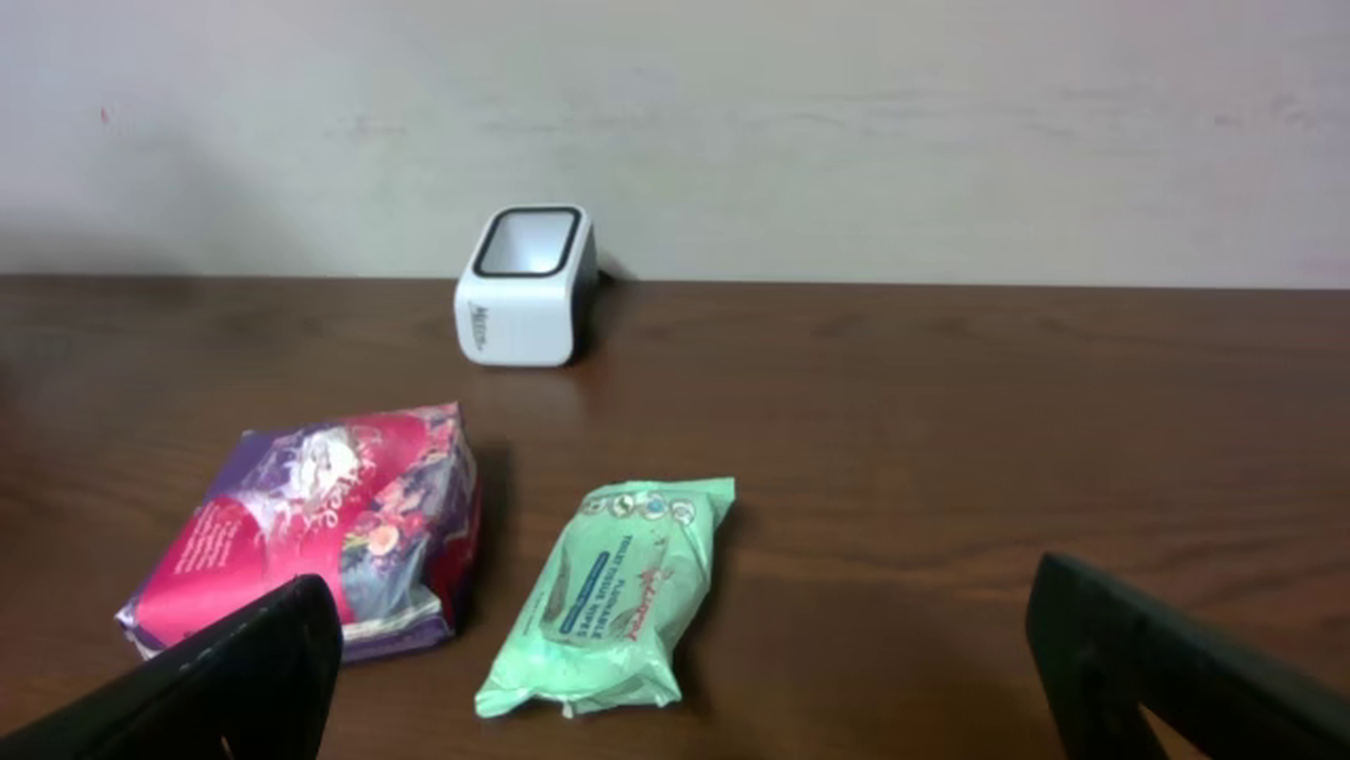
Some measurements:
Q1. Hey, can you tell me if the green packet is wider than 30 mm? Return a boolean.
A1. True

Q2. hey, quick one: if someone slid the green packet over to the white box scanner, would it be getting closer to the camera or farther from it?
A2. farther

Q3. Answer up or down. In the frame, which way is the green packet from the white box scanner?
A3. down

